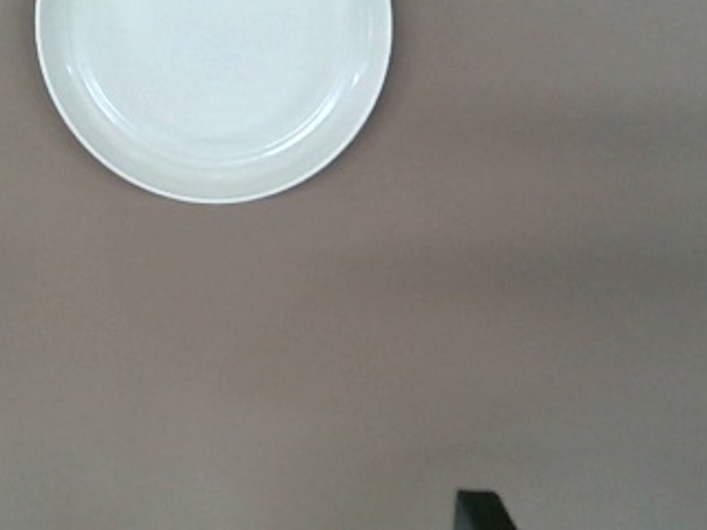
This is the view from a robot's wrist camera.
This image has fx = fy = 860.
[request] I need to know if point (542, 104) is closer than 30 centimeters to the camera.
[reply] no
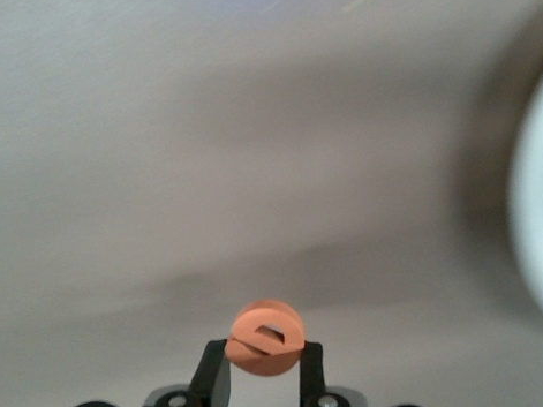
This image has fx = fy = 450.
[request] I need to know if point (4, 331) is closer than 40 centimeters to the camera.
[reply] yes
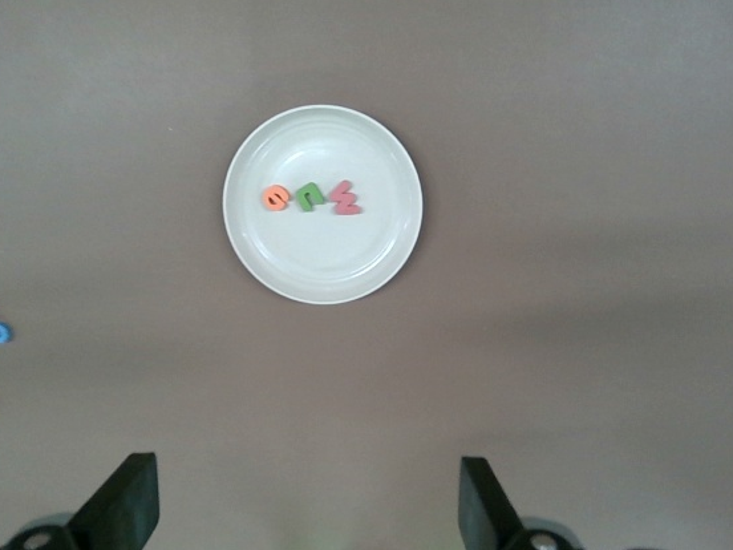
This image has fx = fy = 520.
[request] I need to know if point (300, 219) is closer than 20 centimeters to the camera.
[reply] no
